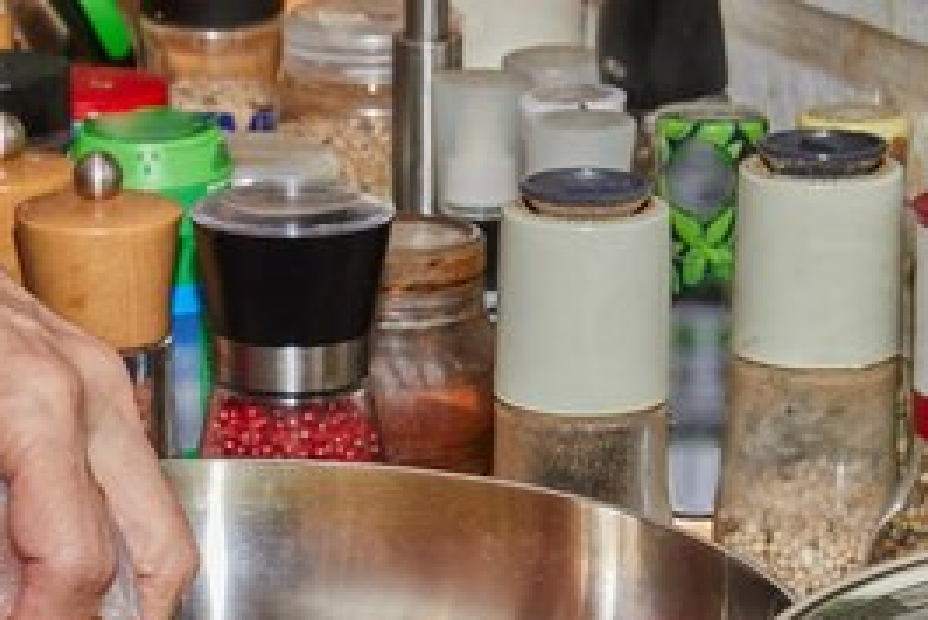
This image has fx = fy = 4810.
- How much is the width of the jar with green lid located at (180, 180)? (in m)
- 0.060 m.
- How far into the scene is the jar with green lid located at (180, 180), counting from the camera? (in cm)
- 182.9 cm.
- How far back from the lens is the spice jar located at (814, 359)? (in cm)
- 168.2 cm.
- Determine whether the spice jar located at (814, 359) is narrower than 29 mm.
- No.
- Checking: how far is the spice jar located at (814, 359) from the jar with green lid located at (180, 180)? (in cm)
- 27.8 cm.
